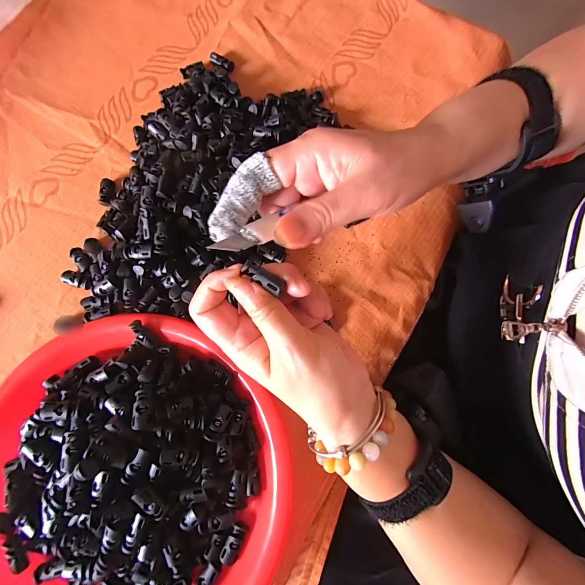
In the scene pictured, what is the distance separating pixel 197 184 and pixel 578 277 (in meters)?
0.283

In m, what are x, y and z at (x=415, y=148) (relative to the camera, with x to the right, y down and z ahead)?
(0.067, -0.079, 0.164)

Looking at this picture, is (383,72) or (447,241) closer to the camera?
(447,241)

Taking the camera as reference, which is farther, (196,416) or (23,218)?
(23,218)

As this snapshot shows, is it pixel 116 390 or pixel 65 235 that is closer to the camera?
pixel 116 390

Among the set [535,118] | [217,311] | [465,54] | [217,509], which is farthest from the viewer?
[465,54]

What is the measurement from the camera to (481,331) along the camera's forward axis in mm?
323

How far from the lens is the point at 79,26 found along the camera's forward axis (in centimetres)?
36.5

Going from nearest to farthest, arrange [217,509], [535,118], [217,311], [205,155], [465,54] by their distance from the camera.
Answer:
[217,311] → [535,118] → [217,509] → [205,155] → [465,54]

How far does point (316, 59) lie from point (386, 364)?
0.348 m

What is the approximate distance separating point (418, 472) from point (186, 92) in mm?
405

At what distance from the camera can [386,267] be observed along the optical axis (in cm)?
29.1

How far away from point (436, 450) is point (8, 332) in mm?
387

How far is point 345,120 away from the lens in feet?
1.058

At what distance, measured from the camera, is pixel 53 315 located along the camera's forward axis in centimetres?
28.8

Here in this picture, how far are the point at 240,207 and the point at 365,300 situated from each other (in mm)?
158

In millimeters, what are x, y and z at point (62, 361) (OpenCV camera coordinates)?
(-204, 61, 265)

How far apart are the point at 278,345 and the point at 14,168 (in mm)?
371

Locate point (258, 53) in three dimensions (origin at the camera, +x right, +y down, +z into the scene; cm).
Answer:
(-3.9, -27.8, 34.9)

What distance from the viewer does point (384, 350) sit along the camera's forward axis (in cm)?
29.0

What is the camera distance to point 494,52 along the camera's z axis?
337mm

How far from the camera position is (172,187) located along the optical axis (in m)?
0.274

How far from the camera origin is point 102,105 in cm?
33.8
